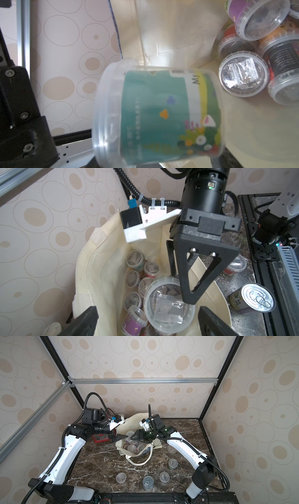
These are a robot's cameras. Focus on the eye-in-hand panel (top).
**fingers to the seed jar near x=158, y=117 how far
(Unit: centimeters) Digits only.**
4.1

